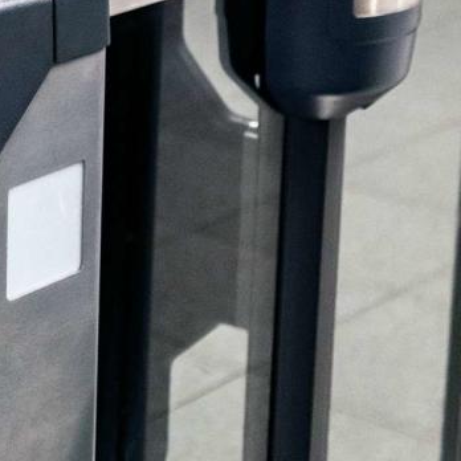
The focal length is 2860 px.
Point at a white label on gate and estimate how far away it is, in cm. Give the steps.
Pixel: (44, 231)
Endpoints: (23, 297), (65, 167)
Apparent size = √((65 − 23)² + (297 − 167)²) = 137 px
Actual size ≈ 10.3 cm
Distance from the camera = focal length × actual size / apparent size = 2860 × 10.3 / 137 = 215.0 cm
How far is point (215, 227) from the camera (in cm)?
256.8
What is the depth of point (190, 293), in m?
2.601
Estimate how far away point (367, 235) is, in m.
2.707
